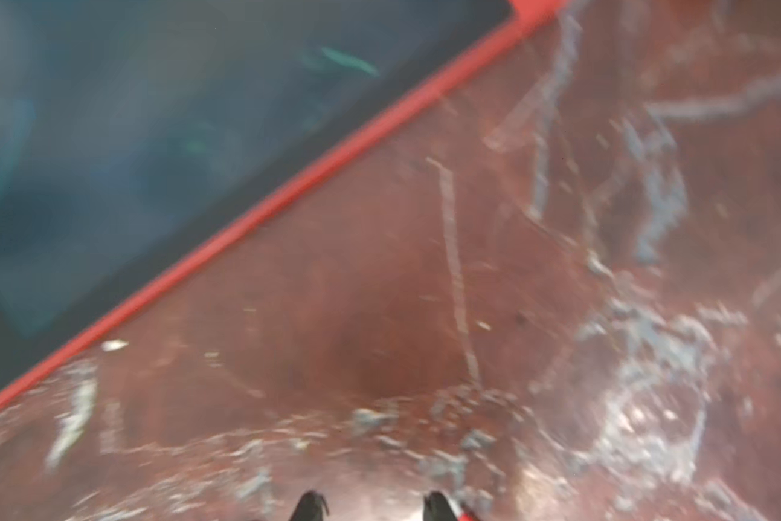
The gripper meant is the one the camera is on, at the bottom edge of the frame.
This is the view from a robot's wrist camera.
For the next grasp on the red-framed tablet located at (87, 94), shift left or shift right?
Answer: left
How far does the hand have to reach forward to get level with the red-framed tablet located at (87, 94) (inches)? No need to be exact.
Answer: ~3 inches
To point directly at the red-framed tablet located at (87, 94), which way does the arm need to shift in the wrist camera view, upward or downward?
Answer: up
